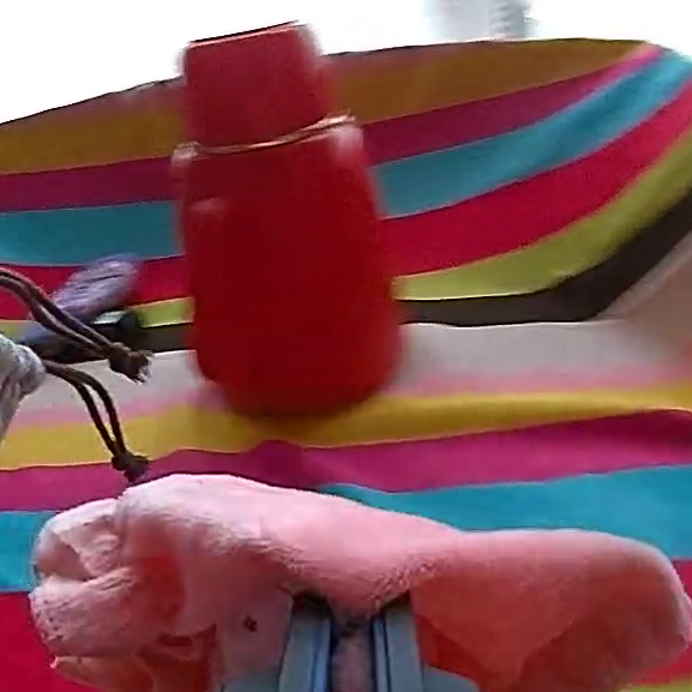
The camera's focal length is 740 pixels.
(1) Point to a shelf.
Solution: No shelf in view, so I can't say.
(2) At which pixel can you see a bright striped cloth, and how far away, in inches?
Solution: (585,415), 15.7 inches
